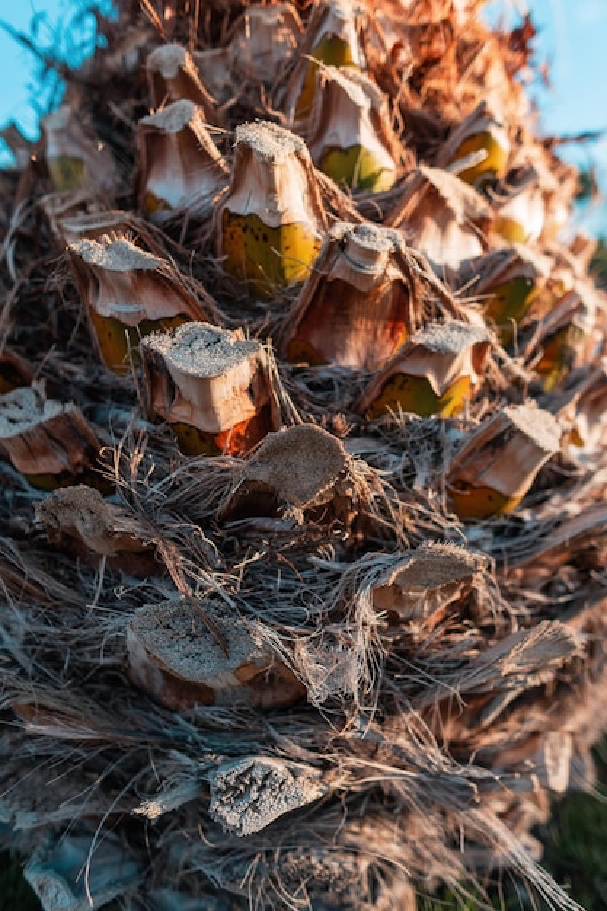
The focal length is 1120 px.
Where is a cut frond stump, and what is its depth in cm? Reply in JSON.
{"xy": [203, 661], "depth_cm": 71.2}
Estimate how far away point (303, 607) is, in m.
0.732
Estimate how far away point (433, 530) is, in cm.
77.6
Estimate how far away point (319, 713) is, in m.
0.773
